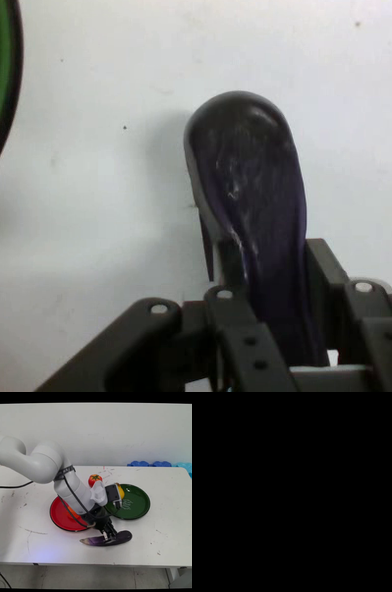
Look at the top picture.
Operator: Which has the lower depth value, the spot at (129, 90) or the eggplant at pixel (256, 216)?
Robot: the eggplant at pixel (256, 216)
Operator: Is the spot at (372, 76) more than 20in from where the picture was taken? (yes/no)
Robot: no
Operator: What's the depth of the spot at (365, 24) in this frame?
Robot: approx. 0.272m
